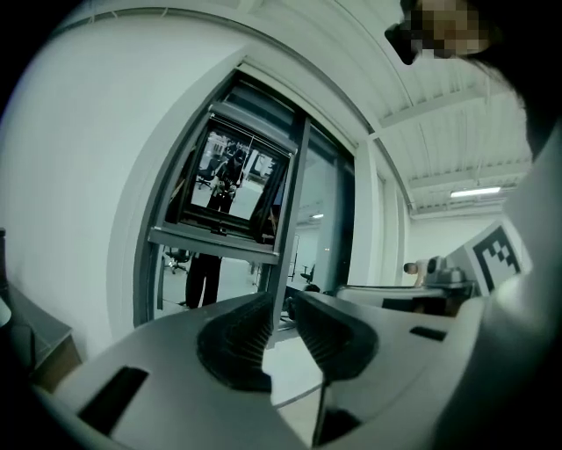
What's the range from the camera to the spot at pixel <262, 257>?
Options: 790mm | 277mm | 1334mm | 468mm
790mm
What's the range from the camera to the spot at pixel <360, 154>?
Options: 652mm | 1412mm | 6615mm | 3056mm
1412mm
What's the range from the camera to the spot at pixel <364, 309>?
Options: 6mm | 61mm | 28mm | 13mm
61mm
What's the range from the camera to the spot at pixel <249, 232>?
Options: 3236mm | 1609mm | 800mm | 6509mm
800mm
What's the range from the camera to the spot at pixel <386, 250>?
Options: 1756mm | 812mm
1756mm
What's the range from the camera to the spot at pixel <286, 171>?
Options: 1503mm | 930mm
930mm
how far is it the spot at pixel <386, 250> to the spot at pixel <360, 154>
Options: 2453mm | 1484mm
1484mm
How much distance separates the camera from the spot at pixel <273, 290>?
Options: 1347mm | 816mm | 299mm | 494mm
816mm
